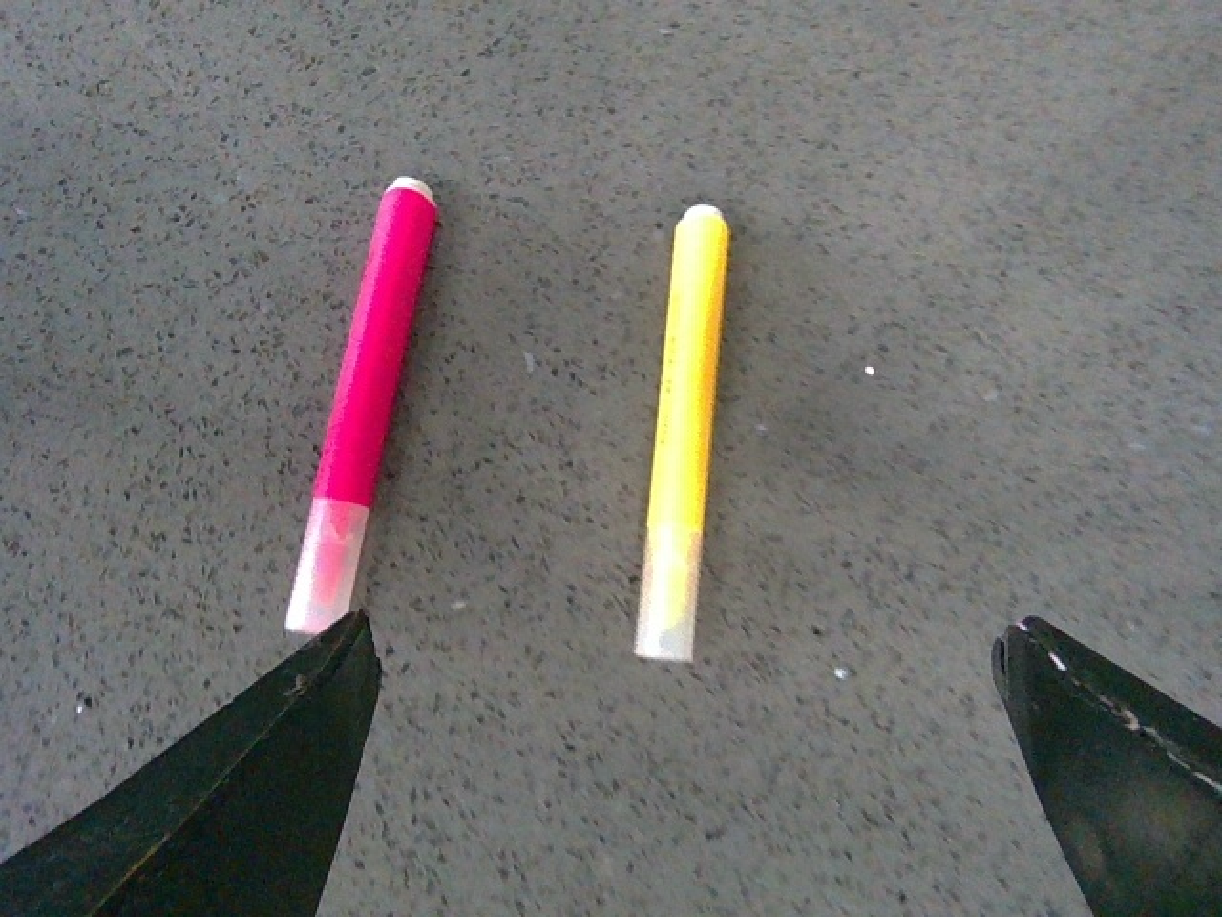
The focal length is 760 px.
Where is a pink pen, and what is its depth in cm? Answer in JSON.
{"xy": [346, 482], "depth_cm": 20.2}
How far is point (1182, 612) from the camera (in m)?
0.21
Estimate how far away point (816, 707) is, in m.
0.20
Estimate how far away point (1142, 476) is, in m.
0.22
